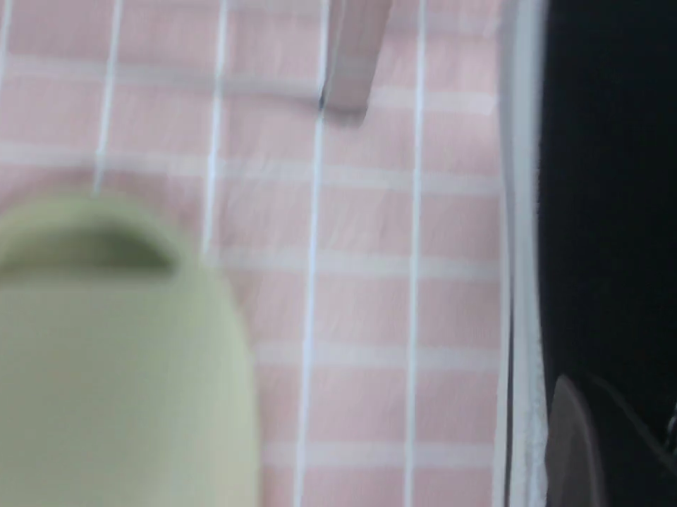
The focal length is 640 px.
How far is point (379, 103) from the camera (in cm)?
30.8
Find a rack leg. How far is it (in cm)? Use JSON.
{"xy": [352, 56], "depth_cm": 25.0}
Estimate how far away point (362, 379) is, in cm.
28.3
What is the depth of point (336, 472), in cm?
27.4
